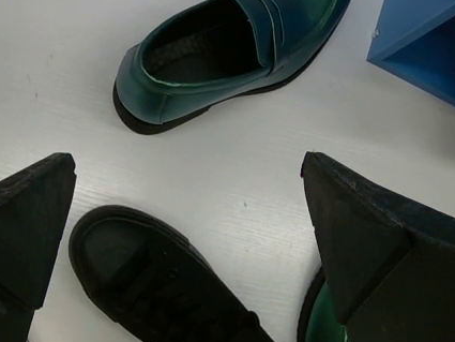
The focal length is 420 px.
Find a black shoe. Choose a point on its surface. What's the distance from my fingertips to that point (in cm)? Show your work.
Where the fingertips would meet: at (187, 159), depth ≈ 14.9 cm
Black shoe: at (140, 271), depth ≈ 33.4 cm
Ahead = object depth - fingertip depth = 33.4 - 14.9 = 18.5 cm
Right of the fingertips ≈ -4.5 cm
Down from the fingertips ≈ 11.0 cm
Distance = √(ahead² + right² + down²) = √(18.5² + (-4.5)² + 11.0²) = 22.0 cm
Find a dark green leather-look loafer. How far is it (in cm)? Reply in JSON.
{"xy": [249, 39], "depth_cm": 38.8}
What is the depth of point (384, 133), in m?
0.477
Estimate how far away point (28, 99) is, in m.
0.398
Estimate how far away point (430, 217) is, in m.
0.086
